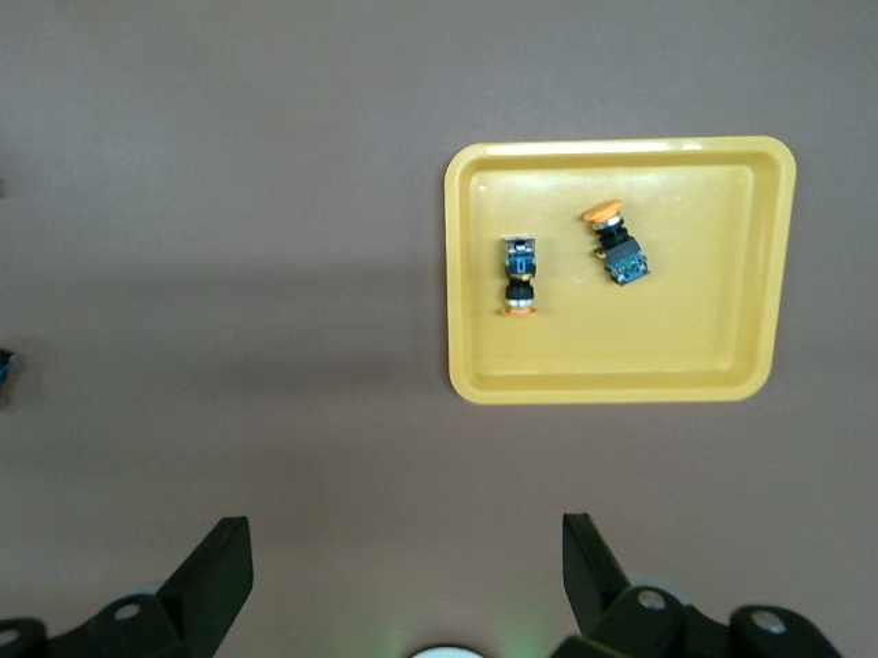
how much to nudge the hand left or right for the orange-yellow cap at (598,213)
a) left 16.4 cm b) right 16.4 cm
b
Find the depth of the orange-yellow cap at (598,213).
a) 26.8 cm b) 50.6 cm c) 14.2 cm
b
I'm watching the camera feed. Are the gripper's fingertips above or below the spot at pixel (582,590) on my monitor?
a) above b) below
a
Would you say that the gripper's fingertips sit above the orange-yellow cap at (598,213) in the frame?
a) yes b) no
b
